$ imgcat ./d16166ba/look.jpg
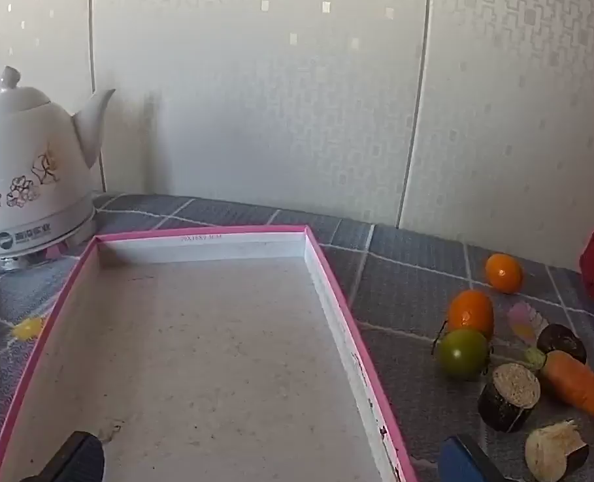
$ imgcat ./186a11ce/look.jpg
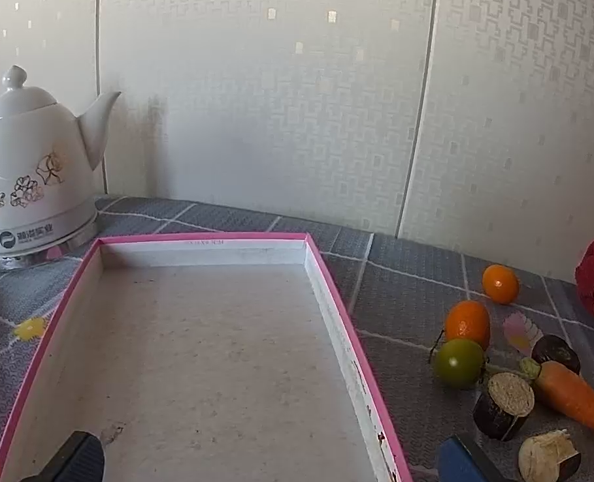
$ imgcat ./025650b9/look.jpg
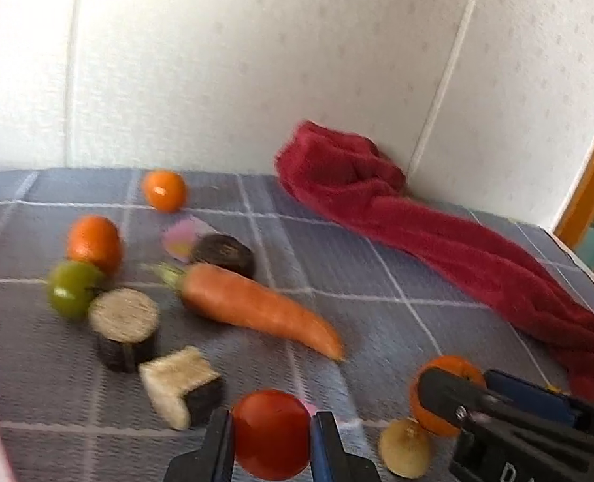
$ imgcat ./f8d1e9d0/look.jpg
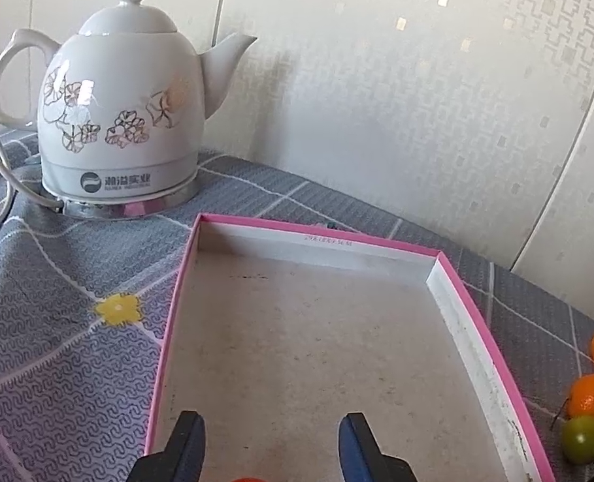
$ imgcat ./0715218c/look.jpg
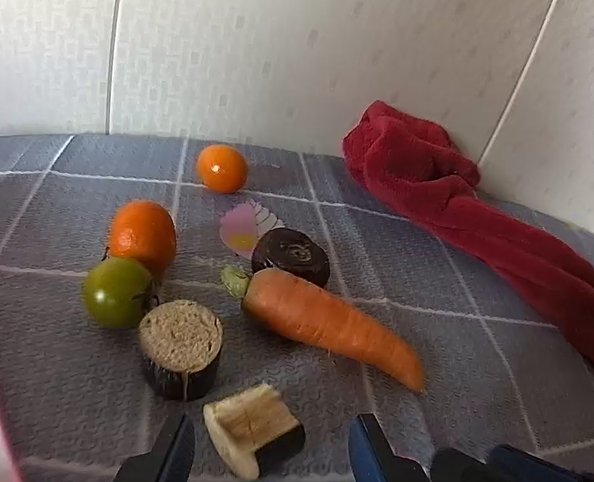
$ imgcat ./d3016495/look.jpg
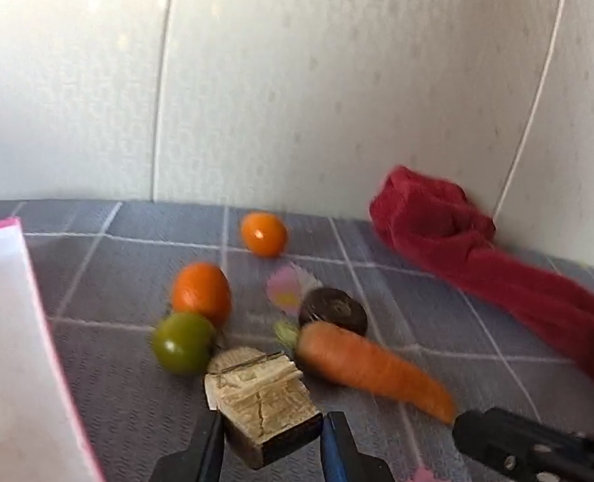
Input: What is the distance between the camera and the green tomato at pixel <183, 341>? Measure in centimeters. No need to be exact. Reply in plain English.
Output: Estimated at 19 centimeters.
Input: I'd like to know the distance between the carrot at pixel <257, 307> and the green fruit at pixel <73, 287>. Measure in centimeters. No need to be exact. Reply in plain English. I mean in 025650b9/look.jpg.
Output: Approximately 10 centimeters.
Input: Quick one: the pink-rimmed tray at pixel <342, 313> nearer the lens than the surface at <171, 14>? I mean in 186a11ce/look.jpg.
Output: yes
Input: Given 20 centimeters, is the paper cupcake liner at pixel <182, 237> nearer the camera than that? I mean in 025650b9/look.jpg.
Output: no
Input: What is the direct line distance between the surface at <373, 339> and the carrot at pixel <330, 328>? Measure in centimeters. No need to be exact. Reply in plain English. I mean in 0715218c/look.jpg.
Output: It's about 2 centimeters.
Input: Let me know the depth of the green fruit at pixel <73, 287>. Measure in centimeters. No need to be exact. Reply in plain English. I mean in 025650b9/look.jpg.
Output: Approximately 19 centimeters.
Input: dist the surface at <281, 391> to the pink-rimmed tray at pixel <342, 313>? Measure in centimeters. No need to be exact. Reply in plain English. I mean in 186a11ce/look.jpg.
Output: 7 centimeters or so.
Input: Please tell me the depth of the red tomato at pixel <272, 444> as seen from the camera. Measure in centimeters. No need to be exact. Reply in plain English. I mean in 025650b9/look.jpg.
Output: It's 11 centimeters away.
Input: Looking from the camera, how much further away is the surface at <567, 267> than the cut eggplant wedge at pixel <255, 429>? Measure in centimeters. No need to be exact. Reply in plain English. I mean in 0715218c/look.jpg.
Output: That's about 15 centimeters.
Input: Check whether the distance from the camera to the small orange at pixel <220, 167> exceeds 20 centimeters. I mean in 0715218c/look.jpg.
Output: yes
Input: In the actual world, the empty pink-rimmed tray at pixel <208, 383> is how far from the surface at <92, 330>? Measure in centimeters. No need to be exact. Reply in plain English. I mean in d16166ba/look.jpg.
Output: They're about 10 centimeters apart.
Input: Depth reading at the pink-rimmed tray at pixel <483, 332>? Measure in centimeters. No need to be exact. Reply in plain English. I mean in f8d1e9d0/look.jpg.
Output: Roughly 23 centimeters from the viewpoint.
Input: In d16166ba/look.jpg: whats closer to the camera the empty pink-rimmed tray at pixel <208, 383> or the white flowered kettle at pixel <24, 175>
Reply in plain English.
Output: the empty pink-rimmed tray
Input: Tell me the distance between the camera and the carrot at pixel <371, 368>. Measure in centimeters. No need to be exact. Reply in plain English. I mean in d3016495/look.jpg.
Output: 20 centimeters.
